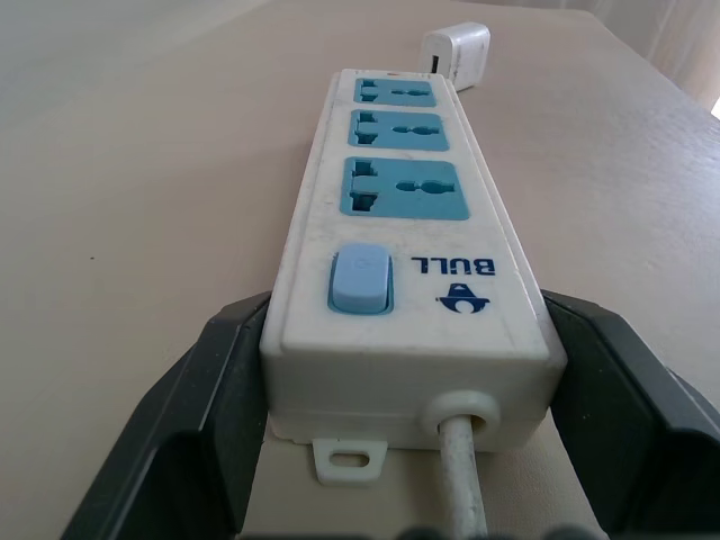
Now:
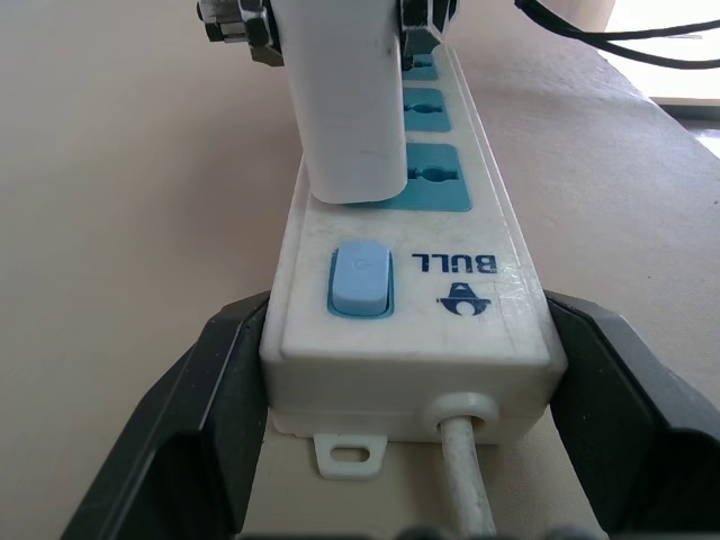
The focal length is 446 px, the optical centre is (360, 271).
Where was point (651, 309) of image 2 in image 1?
[693, 371]
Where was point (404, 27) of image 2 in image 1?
moved
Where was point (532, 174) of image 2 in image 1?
[579, 217]
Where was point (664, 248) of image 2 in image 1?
out of view
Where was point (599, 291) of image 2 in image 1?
hidden
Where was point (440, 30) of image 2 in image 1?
moved
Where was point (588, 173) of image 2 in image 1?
[645, 222]
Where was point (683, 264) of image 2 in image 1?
out of view
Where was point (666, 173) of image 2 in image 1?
out of view
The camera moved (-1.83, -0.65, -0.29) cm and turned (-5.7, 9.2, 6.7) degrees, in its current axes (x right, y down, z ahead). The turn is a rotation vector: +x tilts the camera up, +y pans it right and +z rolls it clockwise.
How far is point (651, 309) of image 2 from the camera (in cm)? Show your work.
Match in image 1: (693, 371)
Lens distortion: small
Without the rotation = (693, 371) rotated by (5.7, -9.2, -6.7) degrees = (595, 287)
Shift in x = 595 − 651 = -56 px
Pixels from centre = 595 − 360 = 235 px
Depth = (focal length × move right − pixels from centre × move ahead) / shift = (446 × (-1.83) − 235 × (-0.29)) / (-56) = (-816.18 − (-68.15)) / (-56) = -748.03 / (-56) = 13.4 cm
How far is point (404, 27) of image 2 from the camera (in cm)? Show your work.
Match in image 1: it moved, so can't triangulate
Estimated depth ≈ 7.9 cm
